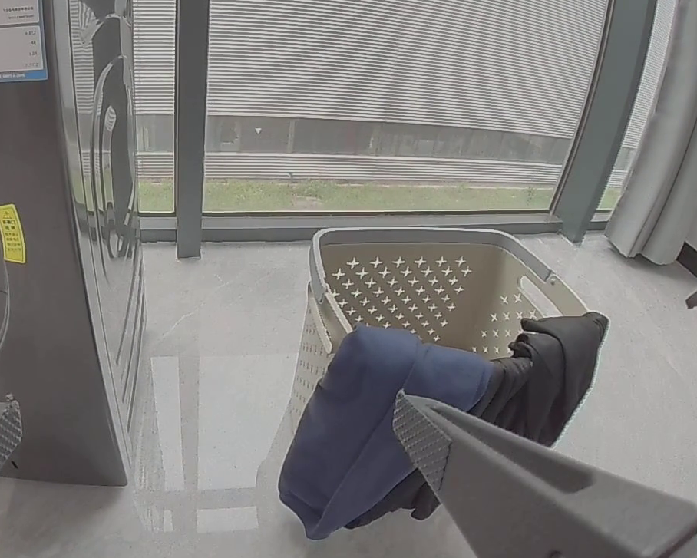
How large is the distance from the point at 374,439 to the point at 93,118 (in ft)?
1.35

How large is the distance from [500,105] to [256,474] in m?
1.30

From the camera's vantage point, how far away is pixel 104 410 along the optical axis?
15.50 inches

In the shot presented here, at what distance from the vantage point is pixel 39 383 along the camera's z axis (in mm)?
337

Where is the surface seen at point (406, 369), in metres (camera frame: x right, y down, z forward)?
(0.058, 0.087, 0.407)

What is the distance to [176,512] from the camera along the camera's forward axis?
1.771 feet

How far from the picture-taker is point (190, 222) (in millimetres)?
965

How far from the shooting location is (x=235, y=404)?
2.380 ft

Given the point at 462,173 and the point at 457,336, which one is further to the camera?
the point at 462,173

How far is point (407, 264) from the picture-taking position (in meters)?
0.69

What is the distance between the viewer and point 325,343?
50.4cm

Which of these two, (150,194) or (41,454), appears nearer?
(41,454)

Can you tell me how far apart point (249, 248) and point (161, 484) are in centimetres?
71.7

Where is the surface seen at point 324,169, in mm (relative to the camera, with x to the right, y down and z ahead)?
(-64, -328, 1198)

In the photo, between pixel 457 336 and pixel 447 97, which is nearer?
pixel 457 336

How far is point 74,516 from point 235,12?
1103 millimetres

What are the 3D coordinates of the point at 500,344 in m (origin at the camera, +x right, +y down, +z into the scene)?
(0.269, 0.116, 0.733)

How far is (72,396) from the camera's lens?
1.190 feet

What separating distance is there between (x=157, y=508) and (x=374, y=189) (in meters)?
1.08

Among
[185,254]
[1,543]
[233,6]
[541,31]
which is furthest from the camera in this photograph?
[541,31]

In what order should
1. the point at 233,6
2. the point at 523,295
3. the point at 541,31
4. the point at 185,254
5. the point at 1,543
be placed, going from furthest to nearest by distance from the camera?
1. the point at 541,31
2. the point at 185,254
3. the point at 233,6
4. the point at 523,295
5. the point at 1,543

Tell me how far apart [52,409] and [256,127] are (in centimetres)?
88.9

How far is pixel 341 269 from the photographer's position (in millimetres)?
645
